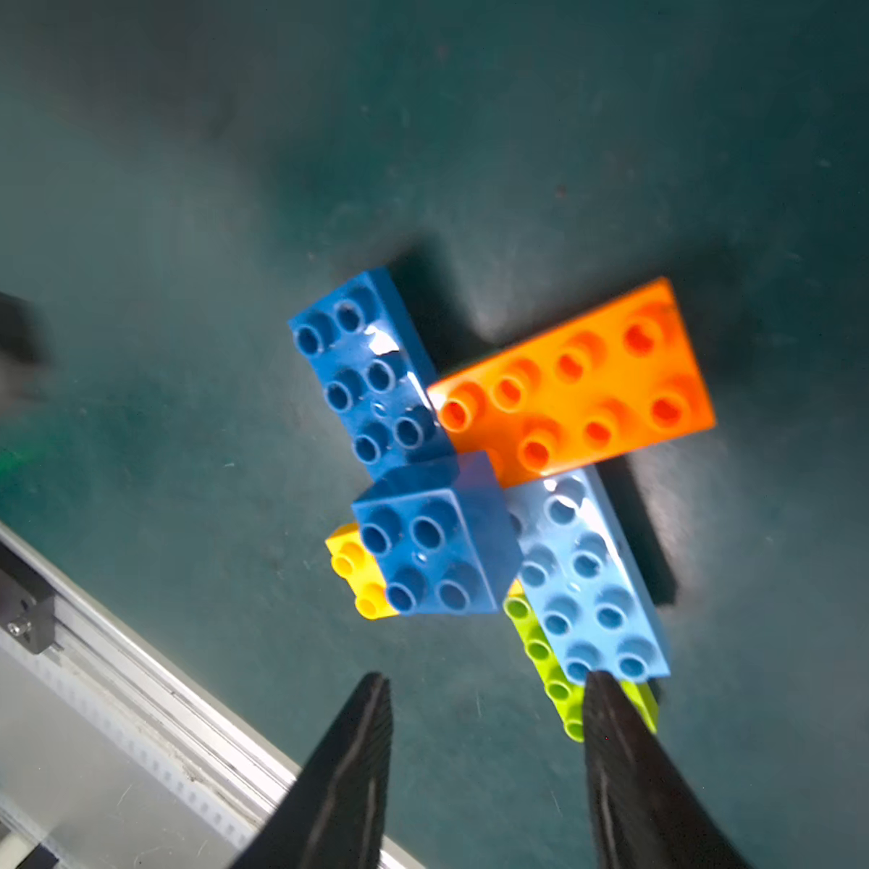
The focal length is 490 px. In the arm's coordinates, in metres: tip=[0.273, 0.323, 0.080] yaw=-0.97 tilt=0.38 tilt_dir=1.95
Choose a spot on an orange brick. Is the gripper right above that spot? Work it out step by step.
Orange brick: pixel (595, 390)
Going straight down, the gripper lands at: (520, 585)
Error right in the picture ≈ 0.013 m
Error up in the picture ≈ 0.048 m
Picture right, in the arm's axes = (cos(yaw), sin(yaw)) = (cos(-0.97), sin(-0.97)) = (0.565, -0.825)
Picture up, in the arm's axes = (-sin(yaw), cos(yaw)) = (0.825, 0.565)
Move = error right × picture right + error up × picture up = 0.013 × (0.565, -0.825) + 0.048 × (0.825, 0.565) = (0.047, 0.016) m
Target = tip + move = (0.273, 0.323) + (0.047, 0.016) = (0.320, 0.339) m
Distance to move = √(0.047² + 0.016²) = 0.050 m
Lined up (within 0.02 m)? 0.050 ≥ 0.02, so no
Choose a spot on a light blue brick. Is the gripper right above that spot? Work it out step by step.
Light blue brick: pixel (586, 589)
Going straight down, the gripper lands at: (520, 585)
Error right in the picture ≈ 0.015 m
Error up in the picture ≈ -0.008 m
Picture right, in the arm's axes = (cos(yaw), sin(yaw)) = (cos(-0.97), sin(-0.97)) = (0.565, -0.825)
Picture up, in the arm's axes = (-sin(yaw), cos(yaw)) = (0.825, 0.565)
Move = error right × picture right + error up × picture up = 0.015 × (0.565, -0.825) + (-0.008) × (0.825, 0.565) = (0.002, -0.017) m
Target = tip + move = (0.273, 0.323) + (0.002, -0.017) = (0.275, 0.306) m
Distance to move = √(0.002² + (-0.017)²) = 0.017 m
Lined up (within 0.02 m)? 0.017 < 0.02, so yes
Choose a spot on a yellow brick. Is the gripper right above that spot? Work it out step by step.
Yellow brick: pixel (354, 565)
Going straight down, the gripper lands at: (520, 585)
Error right in the picture ≈ -0.061 m
Error up in the picture ≈ -0.019 m, ignoring height (the point only appears above the landing spot because of the viewpoint)
Picture right, in the arm's axes = (cos(yaw), sin(yaw)) = (cos(-0.97), sin(-0.97)) = (0.565, -0.825)
Picture up, in the arm's axes = (-sin(yaw), cos(yaw)) = (0.825, 0.565)
Move = error right × picture right + error up × picture up = -0.061 × (0.565, -0.825) + (-0.019) × (0.825, 0.565) = (-0.050, 0.040) m
Target = tip + move = (0.273, 0.323) + (-0.050, 0.040) = (0.223, 0.363) m
Distance to move = √((-0.050)² + 0.040²) = 0.064 m
Lined up (within 0.02 m)? 0.064 ≥ 0.02, so no
